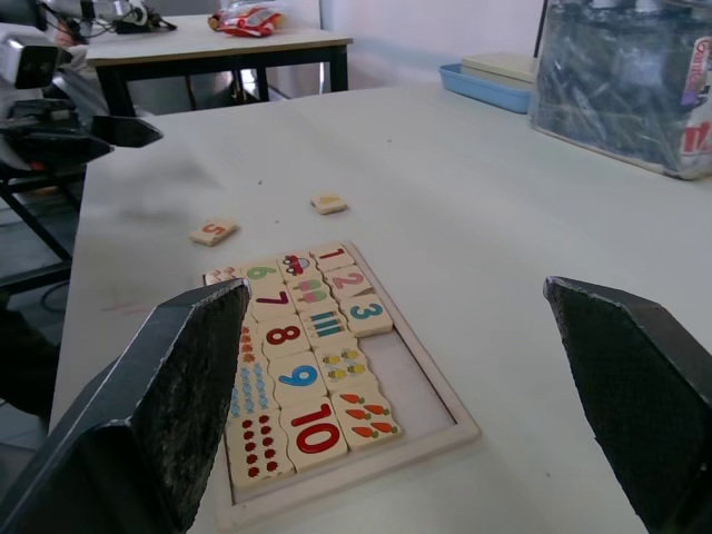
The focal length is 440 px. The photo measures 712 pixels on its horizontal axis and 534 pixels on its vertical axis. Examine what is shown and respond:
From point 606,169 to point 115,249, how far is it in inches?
20.32

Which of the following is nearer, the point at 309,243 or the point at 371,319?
the point at 371,319

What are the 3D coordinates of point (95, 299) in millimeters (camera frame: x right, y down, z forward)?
(-192, 27, 316)

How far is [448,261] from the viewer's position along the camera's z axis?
34.0cm

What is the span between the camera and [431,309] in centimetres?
29.4

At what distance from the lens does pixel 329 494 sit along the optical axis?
19.2 centimetres

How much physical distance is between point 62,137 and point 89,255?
0.365 feet

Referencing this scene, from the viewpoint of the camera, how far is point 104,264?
35.5 cm

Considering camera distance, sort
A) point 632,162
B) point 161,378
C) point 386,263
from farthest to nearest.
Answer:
point 632,162 > point 386,263 > point 161,378

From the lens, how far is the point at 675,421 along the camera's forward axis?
0.204 feet

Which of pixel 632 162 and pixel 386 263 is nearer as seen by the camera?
pixel 386 263

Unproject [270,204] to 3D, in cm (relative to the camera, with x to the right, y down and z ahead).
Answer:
(-8.5, -6.0, 43.3)

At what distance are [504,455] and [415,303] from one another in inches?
4.67

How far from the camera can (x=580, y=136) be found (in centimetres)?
53.7

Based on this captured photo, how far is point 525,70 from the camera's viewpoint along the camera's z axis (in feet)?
2.181

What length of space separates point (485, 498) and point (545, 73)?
1.794 ft

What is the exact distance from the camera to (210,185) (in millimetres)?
476

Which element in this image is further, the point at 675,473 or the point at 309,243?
the point at 309,243

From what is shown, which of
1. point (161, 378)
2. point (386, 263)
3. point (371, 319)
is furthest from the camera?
point (386, 263)

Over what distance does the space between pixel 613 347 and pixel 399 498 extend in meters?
0.147

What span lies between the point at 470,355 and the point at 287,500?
0.130m

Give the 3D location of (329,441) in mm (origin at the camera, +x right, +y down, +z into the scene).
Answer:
(-12, 86, 210)

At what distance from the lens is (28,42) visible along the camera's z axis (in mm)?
374
